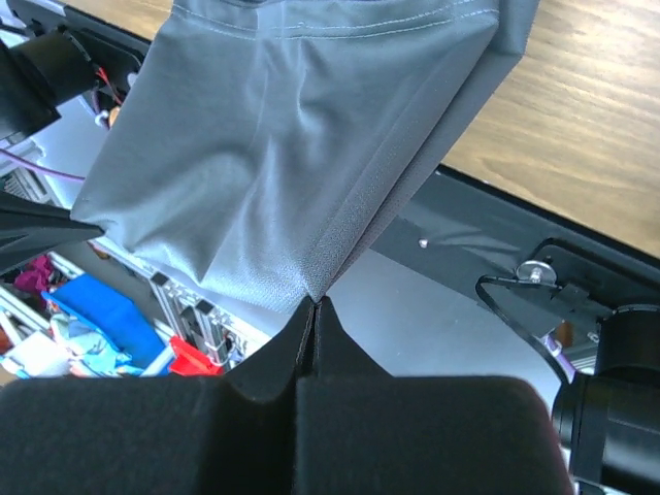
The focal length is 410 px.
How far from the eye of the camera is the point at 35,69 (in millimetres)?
392

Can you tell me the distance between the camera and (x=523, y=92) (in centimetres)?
24.5

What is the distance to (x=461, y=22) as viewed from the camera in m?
0.222

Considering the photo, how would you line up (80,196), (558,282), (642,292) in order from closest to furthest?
(80,196)
(642,292)
(558,282)

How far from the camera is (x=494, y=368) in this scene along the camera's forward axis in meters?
0.455

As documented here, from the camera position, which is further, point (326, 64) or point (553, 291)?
point (553, 291)

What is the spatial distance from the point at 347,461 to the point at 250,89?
0.953 ft

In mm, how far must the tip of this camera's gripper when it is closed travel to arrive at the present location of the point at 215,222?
116

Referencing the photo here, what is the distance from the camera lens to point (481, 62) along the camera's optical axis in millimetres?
217

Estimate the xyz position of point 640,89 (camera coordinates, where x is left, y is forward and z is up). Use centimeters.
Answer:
(-16.5, 21.4, 8.6)

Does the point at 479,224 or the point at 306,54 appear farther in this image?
the point at 479,224

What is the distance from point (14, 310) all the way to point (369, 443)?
2.609m

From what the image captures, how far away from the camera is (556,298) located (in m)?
0.335

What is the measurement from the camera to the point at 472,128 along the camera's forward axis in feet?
0.913

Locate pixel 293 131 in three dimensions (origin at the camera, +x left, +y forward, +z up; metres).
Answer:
(0.026, 0.263, 0.077)

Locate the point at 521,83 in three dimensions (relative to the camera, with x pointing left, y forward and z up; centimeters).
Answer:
(-11.4, 24.2, 10.1)

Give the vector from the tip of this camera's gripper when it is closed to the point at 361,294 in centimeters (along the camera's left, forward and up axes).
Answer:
(-4.1, 34.4, -3.5)

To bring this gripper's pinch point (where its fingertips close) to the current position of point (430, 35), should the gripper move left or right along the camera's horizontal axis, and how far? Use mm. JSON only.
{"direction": "right", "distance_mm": 63}

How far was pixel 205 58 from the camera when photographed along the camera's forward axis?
28.8cm

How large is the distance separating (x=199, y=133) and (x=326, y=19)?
0.113 meters

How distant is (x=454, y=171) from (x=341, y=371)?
10.36 inches

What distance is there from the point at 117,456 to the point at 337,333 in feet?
0.252

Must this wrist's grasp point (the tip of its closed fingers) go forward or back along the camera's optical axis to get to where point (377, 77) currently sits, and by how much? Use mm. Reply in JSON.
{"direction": "forward", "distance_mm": 97}

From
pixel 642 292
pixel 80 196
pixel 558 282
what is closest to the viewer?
pixel 80 196

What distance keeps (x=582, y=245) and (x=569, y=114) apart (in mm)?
106

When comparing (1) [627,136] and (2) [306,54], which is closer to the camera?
(1) [627,136]

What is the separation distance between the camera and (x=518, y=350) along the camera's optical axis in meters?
0.413
